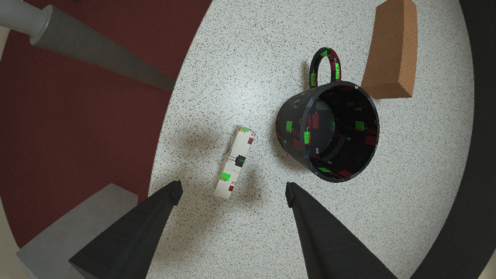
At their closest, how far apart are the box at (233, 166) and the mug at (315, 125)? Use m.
0.03

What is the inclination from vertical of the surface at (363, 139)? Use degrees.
1

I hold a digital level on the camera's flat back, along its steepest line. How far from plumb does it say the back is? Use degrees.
80

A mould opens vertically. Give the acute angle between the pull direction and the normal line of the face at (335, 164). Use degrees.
89

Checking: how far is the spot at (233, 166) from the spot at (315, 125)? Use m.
0.11

